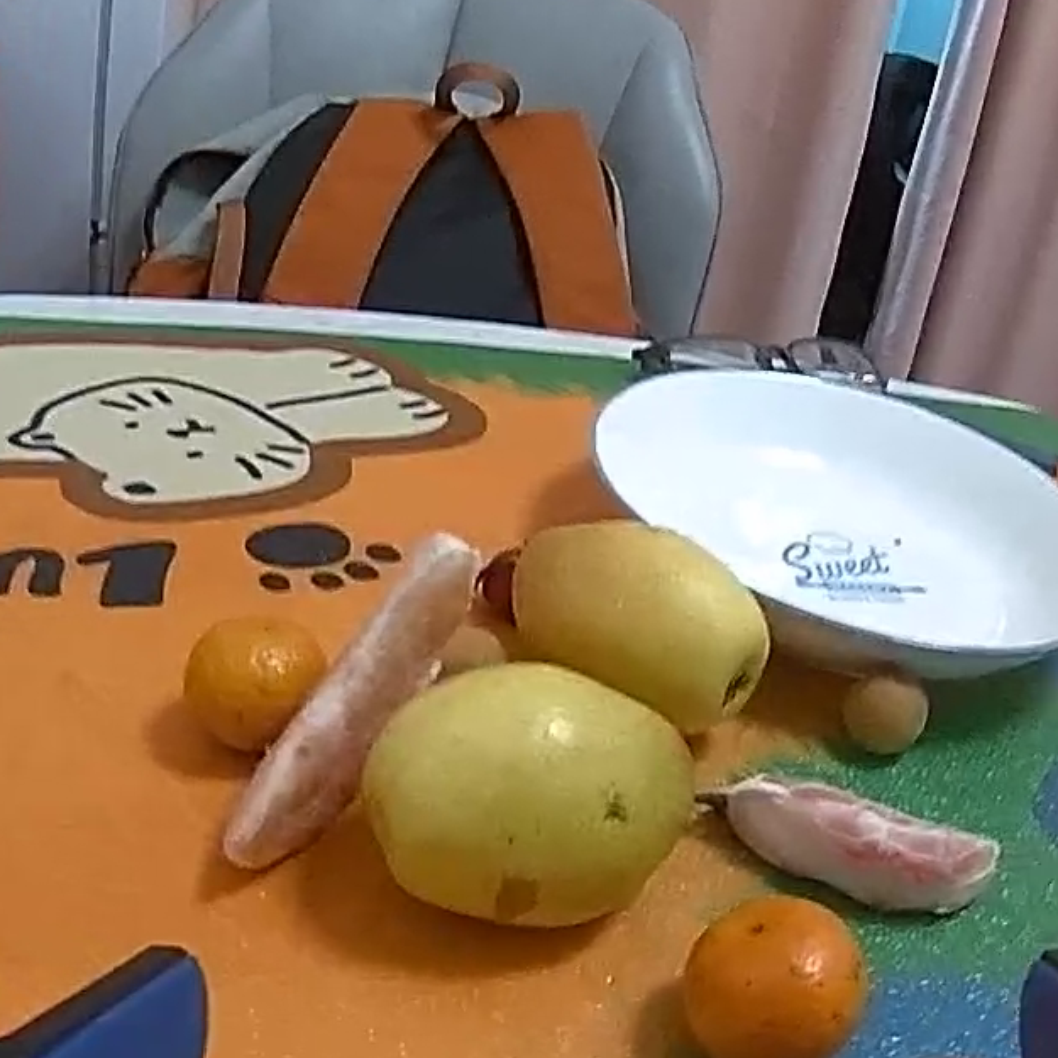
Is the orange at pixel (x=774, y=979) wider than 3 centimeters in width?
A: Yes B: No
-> A: Yes
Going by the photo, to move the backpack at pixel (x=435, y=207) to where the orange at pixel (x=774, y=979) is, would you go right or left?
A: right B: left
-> A: right
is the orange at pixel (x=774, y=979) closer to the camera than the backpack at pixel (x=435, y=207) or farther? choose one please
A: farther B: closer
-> B: closer
